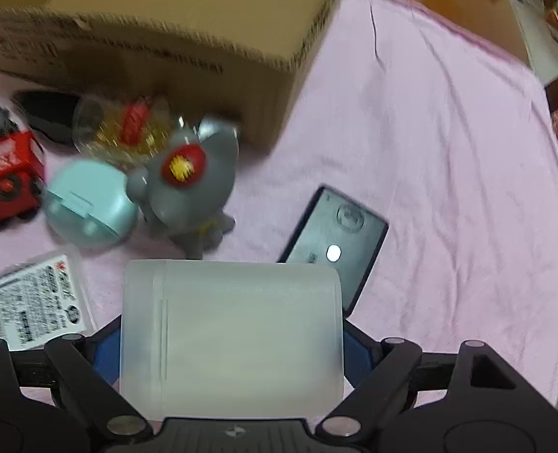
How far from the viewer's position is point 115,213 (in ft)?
0.59

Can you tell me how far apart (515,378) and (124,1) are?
34.1cm

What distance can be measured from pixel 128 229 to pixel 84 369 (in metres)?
0.13

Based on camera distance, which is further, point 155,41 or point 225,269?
point 155,41

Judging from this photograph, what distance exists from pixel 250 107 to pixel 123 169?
3.18 inches

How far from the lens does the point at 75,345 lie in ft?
0.28

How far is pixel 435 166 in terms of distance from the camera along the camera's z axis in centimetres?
24.9

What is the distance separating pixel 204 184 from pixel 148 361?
7.5 centimetres

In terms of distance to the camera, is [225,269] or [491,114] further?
[491,114]

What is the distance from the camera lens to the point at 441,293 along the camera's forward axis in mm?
214

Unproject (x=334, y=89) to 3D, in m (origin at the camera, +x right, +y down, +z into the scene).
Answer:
(0.043, -0.102, 0.258)

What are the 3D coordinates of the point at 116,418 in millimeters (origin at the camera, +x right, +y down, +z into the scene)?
(-29, 35, 54)

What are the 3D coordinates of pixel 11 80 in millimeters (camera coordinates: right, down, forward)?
(-211, -122, 217)

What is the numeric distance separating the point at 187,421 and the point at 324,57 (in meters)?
0.28

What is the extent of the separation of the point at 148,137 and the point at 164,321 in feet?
0.35

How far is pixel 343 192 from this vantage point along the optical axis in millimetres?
223

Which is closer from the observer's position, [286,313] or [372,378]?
[372,378]

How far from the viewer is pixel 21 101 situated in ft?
0.66

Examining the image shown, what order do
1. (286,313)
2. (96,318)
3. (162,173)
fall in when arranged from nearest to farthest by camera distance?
(286,313)
(162,173)
(96,318)

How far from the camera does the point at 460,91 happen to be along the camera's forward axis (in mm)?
284

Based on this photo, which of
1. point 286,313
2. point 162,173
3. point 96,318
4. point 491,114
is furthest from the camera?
point 491,114

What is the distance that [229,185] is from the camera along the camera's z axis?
0.529 ft

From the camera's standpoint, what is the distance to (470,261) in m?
0.23
